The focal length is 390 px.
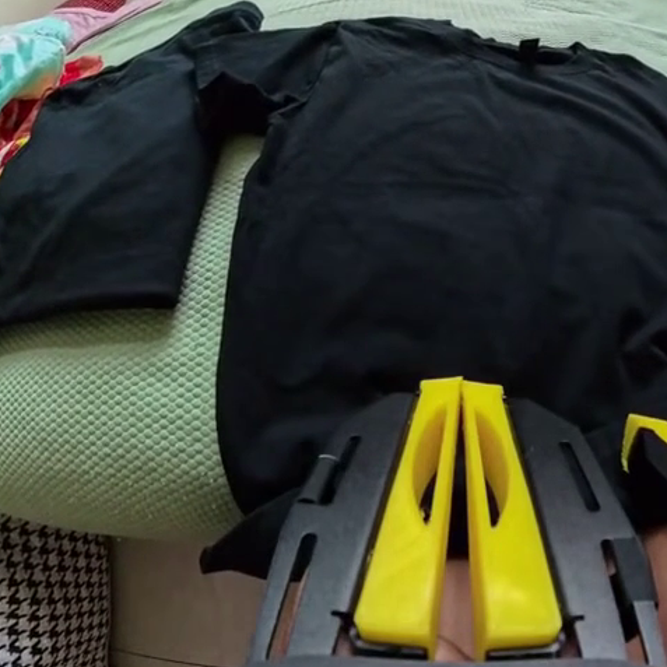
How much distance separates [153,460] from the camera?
0.32m

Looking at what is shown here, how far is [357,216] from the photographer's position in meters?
0.35

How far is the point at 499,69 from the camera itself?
434 mm

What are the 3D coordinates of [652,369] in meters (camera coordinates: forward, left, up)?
(0.229, -0.240, -0.019)

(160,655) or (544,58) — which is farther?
(160,655)

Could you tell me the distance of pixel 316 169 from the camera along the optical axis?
1.257 feet

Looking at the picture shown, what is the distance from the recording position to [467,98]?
0.41 metres

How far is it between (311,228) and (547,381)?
23.7cm

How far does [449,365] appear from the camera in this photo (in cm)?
27.0

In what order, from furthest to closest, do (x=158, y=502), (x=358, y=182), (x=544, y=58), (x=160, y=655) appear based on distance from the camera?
1. (x=160, y=655)
2. (x=544, y=58)
3. (x=358, y=182)
4. (x=158, y=502)

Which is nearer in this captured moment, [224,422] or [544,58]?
[224,422]

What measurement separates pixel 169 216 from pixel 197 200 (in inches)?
1.22

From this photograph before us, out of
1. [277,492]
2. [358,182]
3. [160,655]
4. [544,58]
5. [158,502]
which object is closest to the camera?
[277,492]

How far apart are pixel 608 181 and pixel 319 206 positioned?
29.4 centimetres

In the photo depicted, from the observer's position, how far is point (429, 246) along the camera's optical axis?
1.047 feet

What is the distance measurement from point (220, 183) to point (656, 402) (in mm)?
454

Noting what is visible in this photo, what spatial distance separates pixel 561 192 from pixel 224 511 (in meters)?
0.42

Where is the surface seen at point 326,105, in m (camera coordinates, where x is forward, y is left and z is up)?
(0.427, 0.024, 0.262)

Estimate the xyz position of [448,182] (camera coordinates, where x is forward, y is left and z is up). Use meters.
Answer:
(0.354, -0.101, 0.147)

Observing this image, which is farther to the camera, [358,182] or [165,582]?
[165,582]

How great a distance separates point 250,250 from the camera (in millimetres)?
350

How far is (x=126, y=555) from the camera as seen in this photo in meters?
0.80

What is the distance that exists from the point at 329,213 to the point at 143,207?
182 mm
